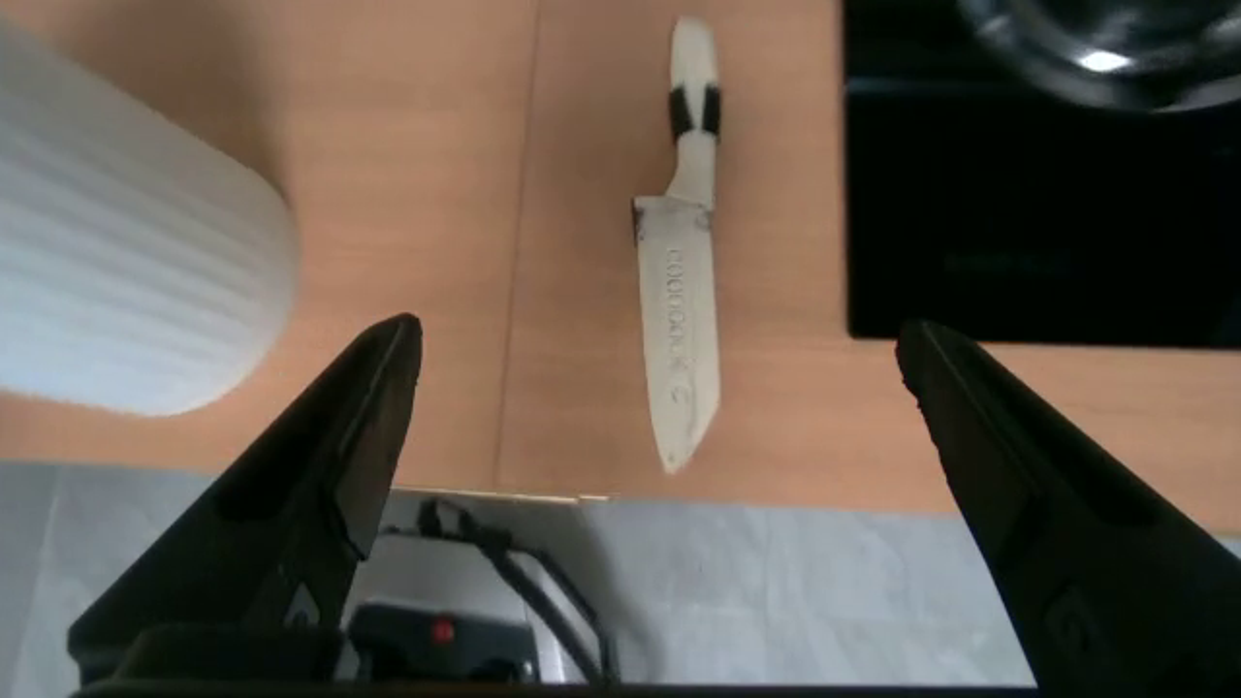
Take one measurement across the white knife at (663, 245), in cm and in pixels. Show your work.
Real span ≈ 4.4 cm
Opposite edges: (636, 245), (712, 245)
Span in the image = 712 - 636 = 76 px
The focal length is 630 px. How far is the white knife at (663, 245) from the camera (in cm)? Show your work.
Distance = focal length × real span / span in the image = 630 × 4.4 / 76 = 36.5 cm
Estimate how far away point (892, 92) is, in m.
0.39
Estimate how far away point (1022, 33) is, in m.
0.38
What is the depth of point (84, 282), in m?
0.26
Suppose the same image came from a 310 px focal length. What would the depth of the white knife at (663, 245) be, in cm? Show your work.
Distance = focal length × real span / span in the image = 310 × 4.4 / 76 = 17.9 cm
